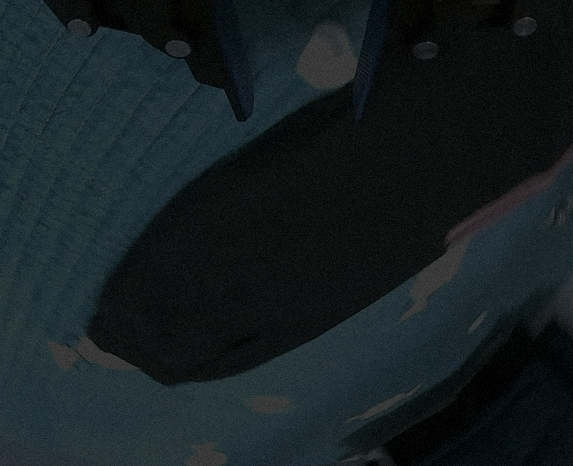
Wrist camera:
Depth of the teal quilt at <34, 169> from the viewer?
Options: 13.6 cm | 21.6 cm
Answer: 13.6 cm
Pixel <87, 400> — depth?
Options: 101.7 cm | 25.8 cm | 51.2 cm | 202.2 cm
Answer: 25.8 cm
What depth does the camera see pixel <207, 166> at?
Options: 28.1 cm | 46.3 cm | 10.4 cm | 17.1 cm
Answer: 17.1 cm
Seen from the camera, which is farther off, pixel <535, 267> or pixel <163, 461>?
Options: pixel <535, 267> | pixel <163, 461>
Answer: pixel <535, 267>
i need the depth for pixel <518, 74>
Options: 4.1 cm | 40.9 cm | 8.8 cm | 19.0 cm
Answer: 19.0 cm
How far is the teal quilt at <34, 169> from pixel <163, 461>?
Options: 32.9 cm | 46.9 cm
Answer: 46.9 cm
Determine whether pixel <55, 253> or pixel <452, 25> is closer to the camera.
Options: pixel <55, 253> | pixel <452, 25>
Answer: pixel <452, 25>
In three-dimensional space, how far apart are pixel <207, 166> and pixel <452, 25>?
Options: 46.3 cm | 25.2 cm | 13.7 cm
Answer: 13.7 cm
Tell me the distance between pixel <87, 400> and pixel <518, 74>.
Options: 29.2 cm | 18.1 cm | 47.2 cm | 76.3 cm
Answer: 47.2 cm
